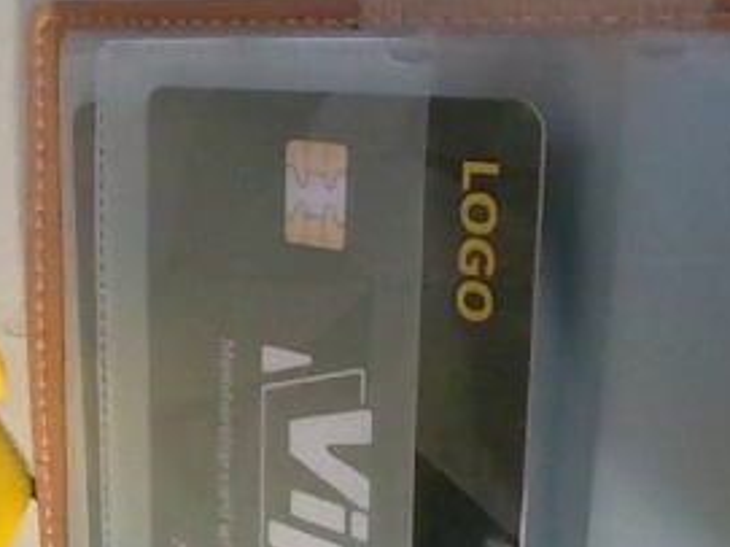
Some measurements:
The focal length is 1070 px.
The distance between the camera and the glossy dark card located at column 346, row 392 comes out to 11.2 centimetres.
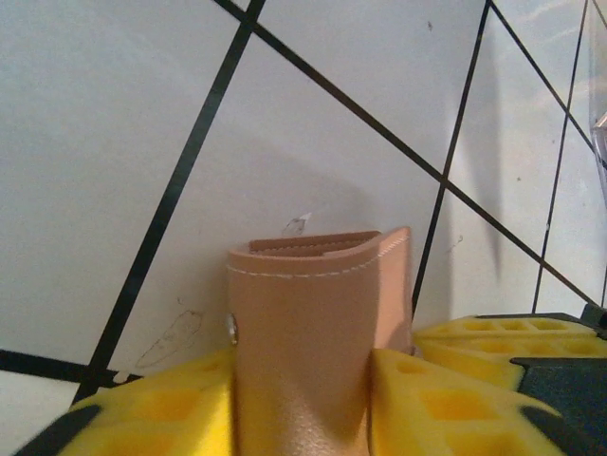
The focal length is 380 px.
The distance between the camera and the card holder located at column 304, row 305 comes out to 6.9 centimetres.
